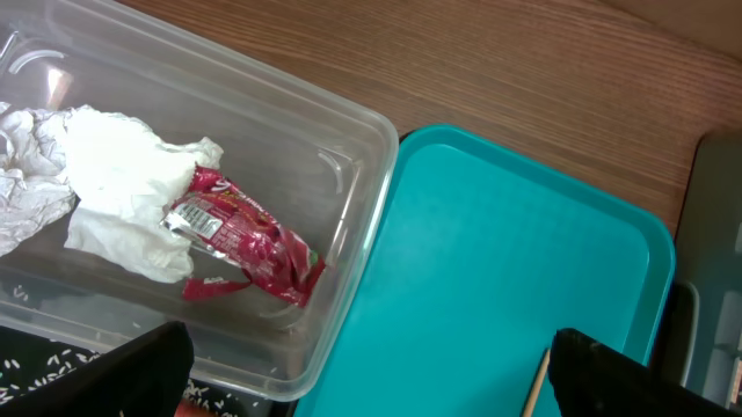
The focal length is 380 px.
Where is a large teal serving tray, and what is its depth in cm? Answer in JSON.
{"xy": [516, 255], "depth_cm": 35.7}
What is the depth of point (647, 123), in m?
0.39
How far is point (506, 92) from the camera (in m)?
0.36
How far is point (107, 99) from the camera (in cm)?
30.3
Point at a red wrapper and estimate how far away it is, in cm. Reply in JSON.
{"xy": [215, 214], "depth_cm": 25.0}
